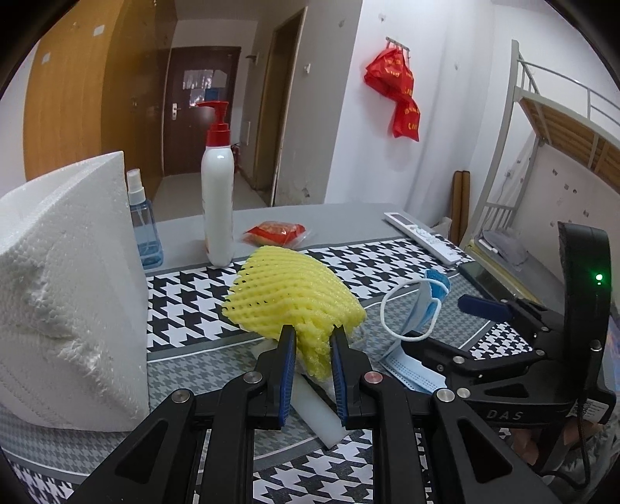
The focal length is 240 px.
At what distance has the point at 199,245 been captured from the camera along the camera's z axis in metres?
0.322

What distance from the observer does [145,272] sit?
0.257 meters

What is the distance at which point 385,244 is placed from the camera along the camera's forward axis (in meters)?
0.412

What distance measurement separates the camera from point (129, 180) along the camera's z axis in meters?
0.202

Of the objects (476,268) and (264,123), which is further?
(264,123)

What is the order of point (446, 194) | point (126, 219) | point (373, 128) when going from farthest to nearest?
point (446, 194) → point (373, 128) → point (126, 219)

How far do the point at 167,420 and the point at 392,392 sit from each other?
0.070 meters

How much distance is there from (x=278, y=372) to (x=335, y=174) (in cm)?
139.5

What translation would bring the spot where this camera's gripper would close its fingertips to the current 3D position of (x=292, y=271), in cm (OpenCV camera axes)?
(-1.1, -3.4, 1.3)

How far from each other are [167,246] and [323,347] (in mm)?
305

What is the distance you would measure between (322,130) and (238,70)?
2.607m

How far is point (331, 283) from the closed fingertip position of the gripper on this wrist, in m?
0.030

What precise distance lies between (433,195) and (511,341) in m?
1.934

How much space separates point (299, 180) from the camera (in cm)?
165.9

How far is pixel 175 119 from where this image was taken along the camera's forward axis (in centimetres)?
250.7

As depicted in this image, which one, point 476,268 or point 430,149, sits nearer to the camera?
point 476,268

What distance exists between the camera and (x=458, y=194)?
1895 mm

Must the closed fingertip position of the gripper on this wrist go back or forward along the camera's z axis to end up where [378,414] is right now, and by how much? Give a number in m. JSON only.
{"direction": "back", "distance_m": 0.070}

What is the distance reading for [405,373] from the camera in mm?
194

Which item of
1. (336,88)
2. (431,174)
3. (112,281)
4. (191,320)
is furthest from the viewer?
(431,174)

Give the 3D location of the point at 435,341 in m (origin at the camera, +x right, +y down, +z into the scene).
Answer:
(0.079, 0.046, 0.133)

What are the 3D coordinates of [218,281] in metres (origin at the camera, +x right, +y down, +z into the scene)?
(-0.110, 0.014, 0.269)

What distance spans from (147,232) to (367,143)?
1.369m

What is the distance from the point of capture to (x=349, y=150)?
1.263 meters

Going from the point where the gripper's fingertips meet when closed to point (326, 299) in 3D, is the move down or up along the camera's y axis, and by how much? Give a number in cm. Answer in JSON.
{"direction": "up", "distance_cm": 2.0}

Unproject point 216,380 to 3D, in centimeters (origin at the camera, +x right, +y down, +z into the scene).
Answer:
(-7.9, 9.2, 17.2)

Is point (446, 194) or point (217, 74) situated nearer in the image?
point (446, 194)
